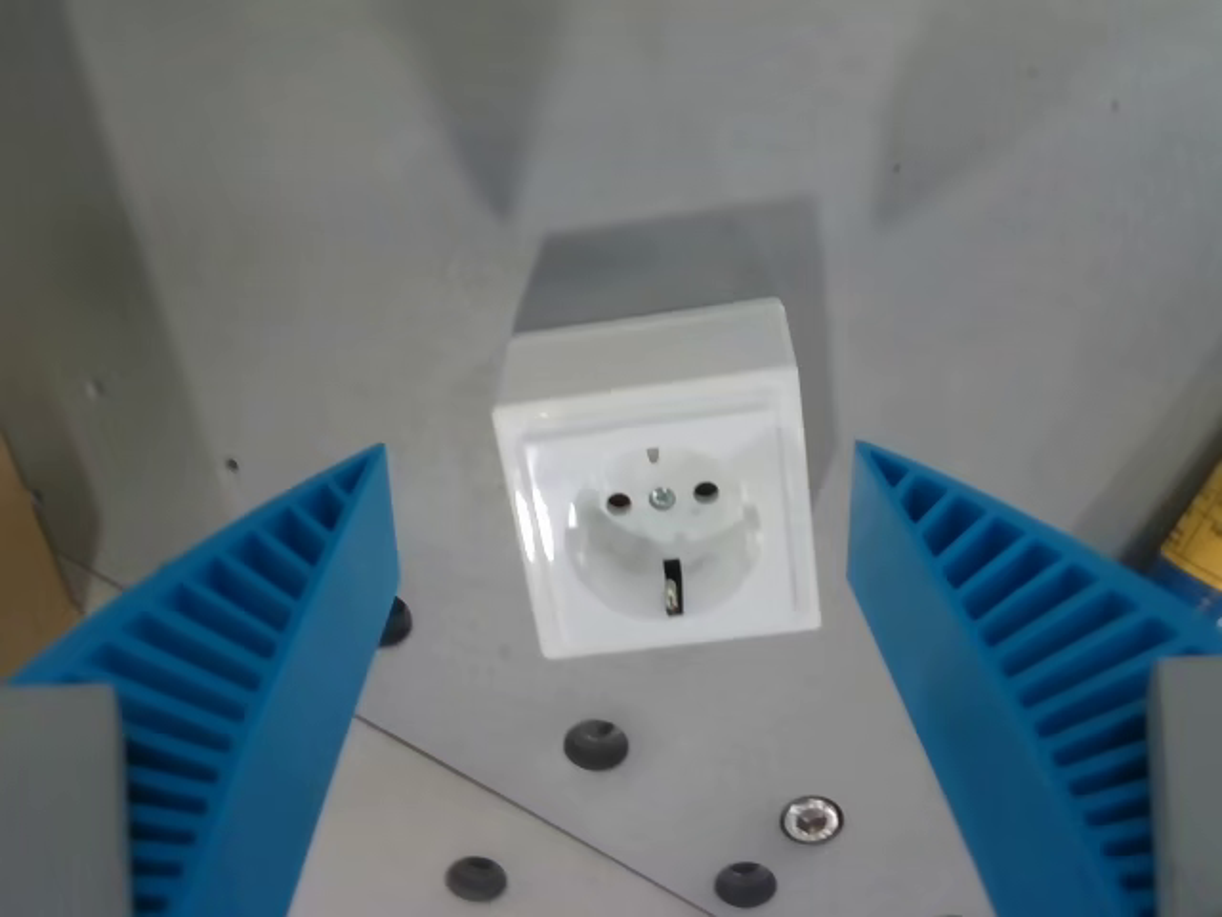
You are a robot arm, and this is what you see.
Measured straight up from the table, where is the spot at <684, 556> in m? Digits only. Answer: 0.036
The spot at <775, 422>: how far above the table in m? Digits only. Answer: 0.049
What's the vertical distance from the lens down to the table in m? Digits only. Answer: 0.257
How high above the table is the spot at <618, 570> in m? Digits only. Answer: 0.042
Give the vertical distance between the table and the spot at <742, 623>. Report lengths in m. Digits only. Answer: 0.048
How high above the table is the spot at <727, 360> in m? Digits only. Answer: 0.037
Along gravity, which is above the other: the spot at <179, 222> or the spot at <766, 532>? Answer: spot at <766, 532>
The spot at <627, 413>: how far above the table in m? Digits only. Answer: 0.050
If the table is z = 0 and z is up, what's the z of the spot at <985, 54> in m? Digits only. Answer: 0.000
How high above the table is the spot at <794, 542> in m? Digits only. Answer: 0.048
